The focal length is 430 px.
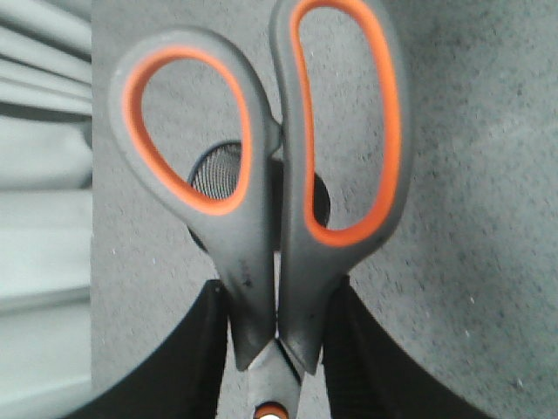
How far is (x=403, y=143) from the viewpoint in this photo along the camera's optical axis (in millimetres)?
98

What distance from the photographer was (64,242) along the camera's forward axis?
0.543 m

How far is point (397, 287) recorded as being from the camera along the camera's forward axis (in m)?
0.341

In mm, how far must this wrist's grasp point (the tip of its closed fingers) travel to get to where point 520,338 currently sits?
247

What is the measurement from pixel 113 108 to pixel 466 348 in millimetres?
301

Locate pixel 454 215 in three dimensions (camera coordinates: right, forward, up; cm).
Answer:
(13.1, 32.4, -1.7)

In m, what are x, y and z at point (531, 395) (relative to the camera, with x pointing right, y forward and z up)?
(0.165, 0.283, -0.133)

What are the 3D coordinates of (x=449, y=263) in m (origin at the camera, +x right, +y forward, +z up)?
(0.126, 0.322, -0.053)

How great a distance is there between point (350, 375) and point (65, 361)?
536 mm

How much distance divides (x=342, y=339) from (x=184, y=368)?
0.034 meters

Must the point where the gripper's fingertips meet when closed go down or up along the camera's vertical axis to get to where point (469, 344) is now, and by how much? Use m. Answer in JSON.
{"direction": "down", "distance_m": 0.075}

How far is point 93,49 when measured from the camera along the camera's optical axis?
2.061 feet

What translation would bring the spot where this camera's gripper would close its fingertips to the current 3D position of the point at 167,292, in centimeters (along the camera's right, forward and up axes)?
(-12.4, 36.4, -7.9)

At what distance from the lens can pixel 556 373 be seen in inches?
10.92

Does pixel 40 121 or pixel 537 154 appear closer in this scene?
pixel 537 154

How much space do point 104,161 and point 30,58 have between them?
0.174 meters

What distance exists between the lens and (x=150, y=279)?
499mm

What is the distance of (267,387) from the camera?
11.1 cm

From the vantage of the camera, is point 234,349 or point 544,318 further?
point 544,318

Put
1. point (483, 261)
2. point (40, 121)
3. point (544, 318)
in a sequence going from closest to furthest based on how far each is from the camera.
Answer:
point (544, 318), point (483, 261), point (40, 121)

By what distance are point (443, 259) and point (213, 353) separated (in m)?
0.279

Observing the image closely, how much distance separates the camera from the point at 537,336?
28.6cm

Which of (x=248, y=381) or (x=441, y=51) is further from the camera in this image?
(x=441, y=51)

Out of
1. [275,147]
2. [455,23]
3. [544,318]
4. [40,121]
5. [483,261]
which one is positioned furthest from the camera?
[40,121]

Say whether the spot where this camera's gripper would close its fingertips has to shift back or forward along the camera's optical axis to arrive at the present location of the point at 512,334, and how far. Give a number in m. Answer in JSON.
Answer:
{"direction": "forward", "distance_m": 0.178}

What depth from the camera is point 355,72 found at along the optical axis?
389mm

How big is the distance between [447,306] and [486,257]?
0.046 meters
